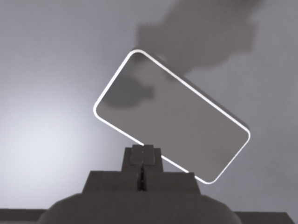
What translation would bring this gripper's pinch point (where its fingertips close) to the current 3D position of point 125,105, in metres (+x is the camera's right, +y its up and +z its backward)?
(-0.019, 0.034, -0.084)

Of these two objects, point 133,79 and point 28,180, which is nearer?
point 133,79

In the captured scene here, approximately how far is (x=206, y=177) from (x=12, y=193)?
7.97 inches

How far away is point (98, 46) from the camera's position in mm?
192

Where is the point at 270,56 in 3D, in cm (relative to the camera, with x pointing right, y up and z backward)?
(12.2, 5.6, -21.6)

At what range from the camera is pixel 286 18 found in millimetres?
208

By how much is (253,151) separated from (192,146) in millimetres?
78

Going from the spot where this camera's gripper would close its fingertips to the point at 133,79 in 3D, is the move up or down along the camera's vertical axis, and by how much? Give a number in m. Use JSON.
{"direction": "up", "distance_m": 0.058}

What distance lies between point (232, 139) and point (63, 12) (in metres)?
0.200

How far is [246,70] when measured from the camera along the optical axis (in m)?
0.217

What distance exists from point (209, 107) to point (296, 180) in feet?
0.518

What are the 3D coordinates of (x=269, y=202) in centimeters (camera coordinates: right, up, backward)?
(15.0, -11.3, -26.7)

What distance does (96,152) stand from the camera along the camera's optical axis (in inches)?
8.60

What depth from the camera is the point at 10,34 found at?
18.0cm

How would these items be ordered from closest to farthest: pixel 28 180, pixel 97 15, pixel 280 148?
pixel 97 15, pixel 28 180, pixel 280 148

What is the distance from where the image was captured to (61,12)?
0.593 feet

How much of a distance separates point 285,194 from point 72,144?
261 mm

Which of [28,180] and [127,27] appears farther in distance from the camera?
[28,180]

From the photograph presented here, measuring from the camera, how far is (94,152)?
0.218 m

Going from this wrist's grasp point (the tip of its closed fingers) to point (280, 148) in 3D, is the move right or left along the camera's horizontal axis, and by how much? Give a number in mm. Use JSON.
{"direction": "right", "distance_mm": 155}

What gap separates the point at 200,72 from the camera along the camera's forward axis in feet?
0.692

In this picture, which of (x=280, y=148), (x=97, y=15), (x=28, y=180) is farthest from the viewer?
(x=280, y=148)

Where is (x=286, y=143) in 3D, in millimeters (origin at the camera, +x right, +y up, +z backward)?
(158, -36, -247)

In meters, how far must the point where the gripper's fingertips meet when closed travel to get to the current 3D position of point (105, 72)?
0.110

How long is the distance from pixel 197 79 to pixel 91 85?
0.103 meters

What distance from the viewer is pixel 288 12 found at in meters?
0.207
